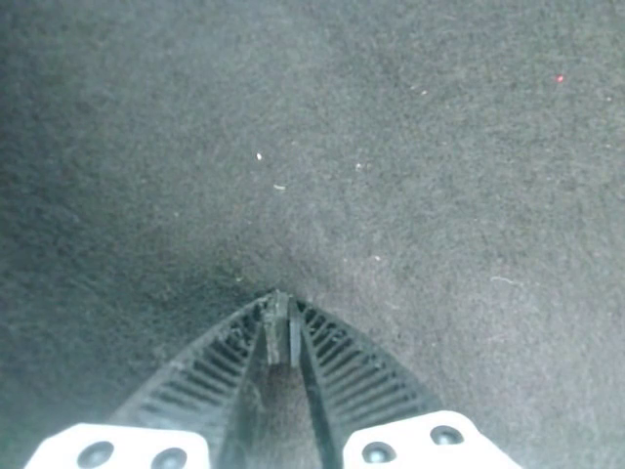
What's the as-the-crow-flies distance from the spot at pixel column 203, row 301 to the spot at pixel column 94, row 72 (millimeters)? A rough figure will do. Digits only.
81
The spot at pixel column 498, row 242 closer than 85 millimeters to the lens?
Nope
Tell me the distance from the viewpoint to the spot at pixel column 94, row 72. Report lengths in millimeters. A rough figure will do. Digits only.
142
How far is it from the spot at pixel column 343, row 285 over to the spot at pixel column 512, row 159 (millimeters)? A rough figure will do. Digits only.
79
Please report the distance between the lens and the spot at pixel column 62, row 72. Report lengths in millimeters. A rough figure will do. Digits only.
140
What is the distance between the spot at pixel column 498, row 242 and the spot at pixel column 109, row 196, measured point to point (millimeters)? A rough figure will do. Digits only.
135
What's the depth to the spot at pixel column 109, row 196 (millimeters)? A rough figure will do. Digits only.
139
